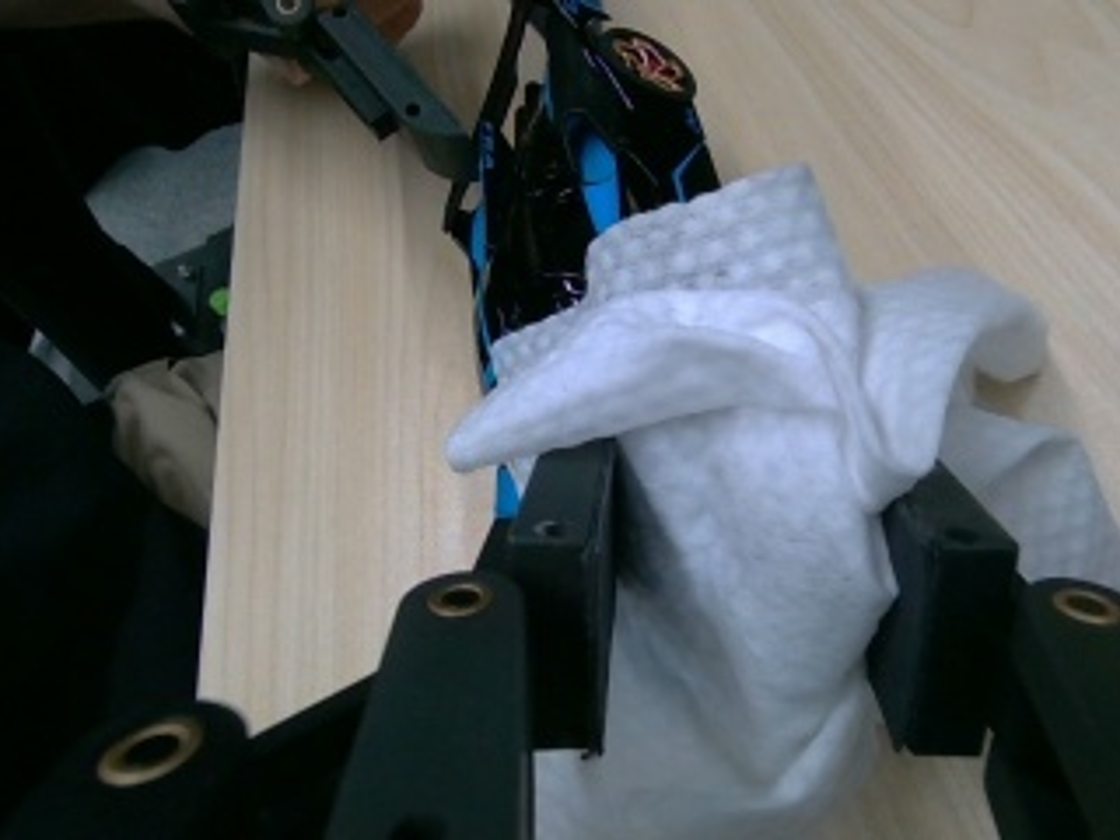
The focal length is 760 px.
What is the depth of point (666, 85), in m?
0.152
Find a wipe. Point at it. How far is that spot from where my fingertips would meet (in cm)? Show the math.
Where the fingertips would meet: pixel (710, 464), depth ≈ 11.2 cm
Wipe: pixel (771, 376), depth ≈ 8.6 cm
Ahead = object depth - fingertip depth = 8.6 - 11.2 = -2.6 cm
Right of the fingertips ≈ 0.5 cm
Down from the fingertips ≈ -1.1 cm
Distance = √(ahead² + right² + down²) = √((-2.6)² + 0.5² + (-1.1)²) = 2.9 cm
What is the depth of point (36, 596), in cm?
24.3
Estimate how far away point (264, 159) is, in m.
0.271
